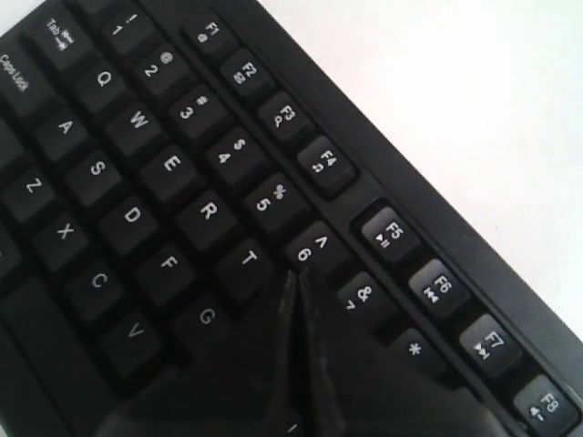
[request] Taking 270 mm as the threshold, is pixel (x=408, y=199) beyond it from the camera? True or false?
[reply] False
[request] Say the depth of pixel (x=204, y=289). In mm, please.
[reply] 131 mm
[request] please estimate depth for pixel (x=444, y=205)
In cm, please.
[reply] 13.2 cm
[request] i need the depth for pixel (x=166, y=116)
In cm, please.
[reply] 14.3 cm
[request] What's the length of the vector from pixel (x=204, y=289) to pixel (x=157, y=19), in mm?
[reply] 90 mm
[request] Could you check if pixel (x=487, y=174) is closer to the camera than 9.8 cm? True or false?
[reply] False
